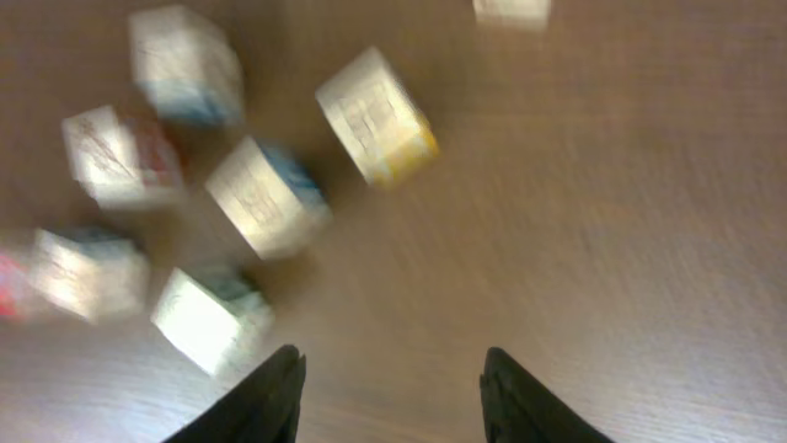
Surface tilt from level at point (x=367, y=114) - 3°
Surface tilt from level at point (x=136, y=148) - 88°
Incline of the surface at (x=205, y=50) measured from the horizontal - 87°
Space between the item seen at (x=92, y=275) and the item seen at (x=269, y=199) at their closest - 52 millimeters
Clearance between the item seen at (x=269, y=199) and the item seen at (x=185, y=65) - 10 millimeters
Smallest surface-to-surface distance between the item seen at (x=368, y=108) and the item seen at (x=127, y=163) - 83 millimeters
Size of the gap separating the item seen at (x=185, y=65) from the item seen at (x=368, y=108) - 41 millimeters
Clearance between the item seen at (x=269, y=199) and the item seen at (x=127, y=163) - 17 millimeters
